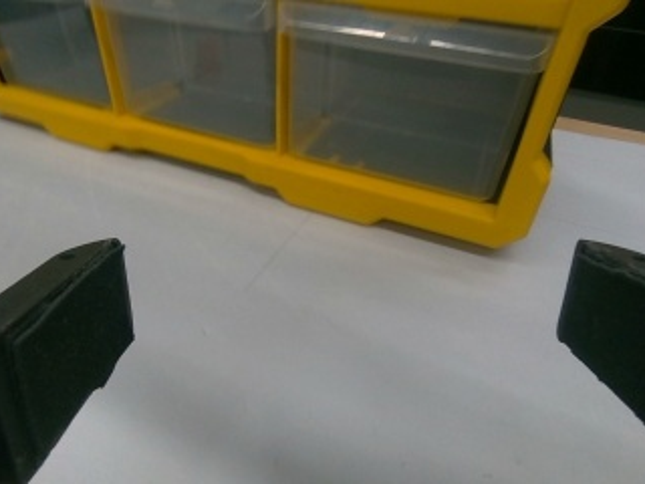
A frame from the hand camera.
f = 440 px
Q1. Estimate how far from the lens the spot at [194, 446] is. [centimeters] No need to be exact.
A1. Its depth is about 14 cm.

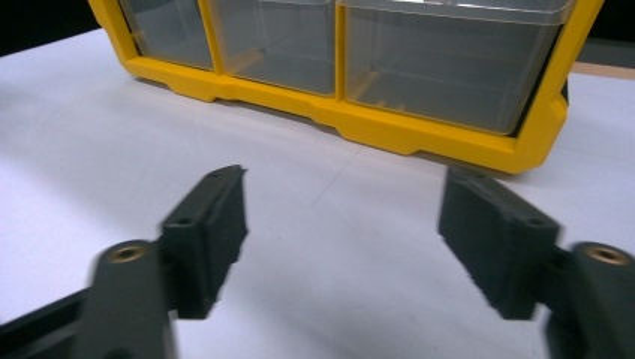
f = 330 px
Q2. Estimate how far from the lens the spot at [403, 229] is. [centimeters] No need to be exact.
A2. Its depth is about 18 cm.

